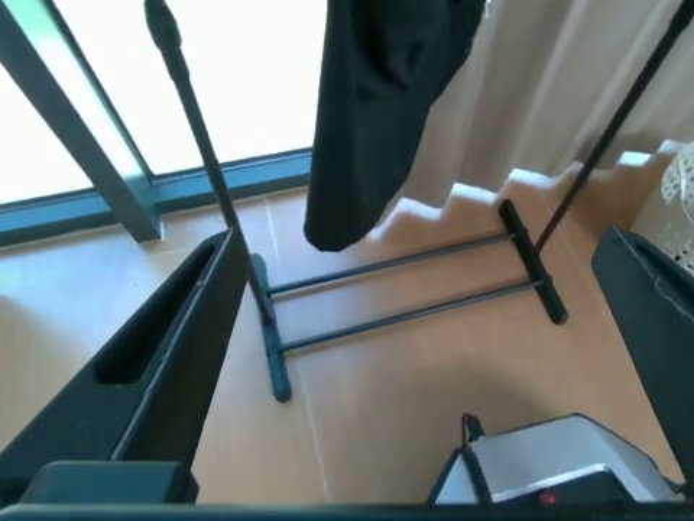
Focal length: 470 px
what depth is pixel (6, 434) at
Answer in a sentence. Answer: The depth of pixel (6, 434) is 109.1cm.
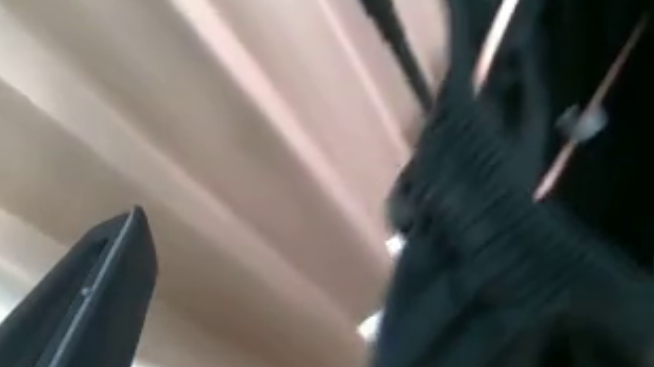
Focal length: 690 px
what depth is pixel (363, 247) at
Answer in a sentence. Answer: The depth of pixel (363, 247) is 123.5cm.
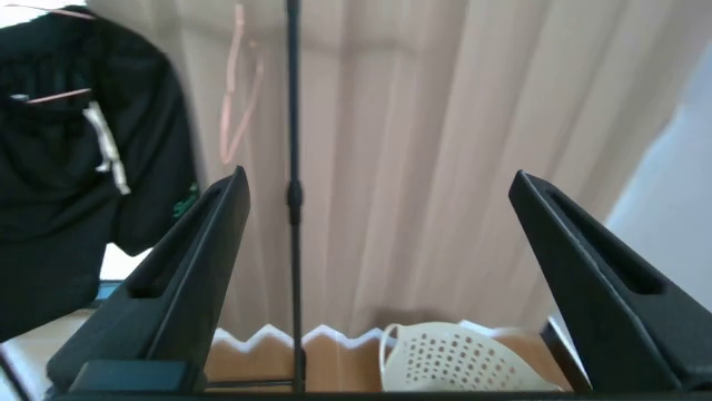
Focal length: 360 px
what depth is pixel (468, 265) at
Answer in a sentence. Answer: The depth of pixel (468, 265) is 117.7cm.
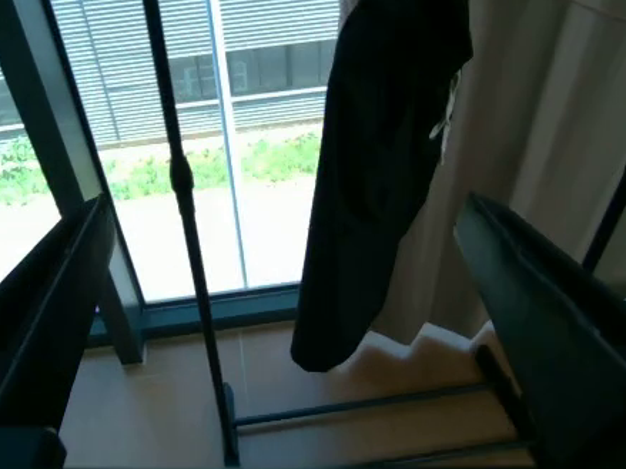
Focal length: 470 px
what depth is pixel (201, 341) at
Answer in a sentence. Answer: The depth of pixel (201, 341) is 142.6cm.
